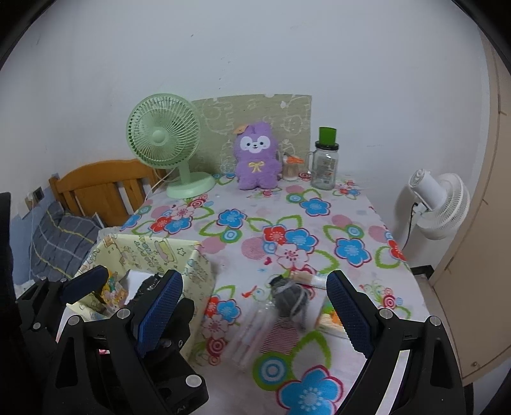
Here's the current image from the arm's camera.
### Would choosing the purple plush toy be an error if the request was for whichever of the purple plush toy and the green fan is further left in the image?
Yes

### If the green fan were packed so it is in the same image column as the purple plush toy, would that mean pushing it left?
No

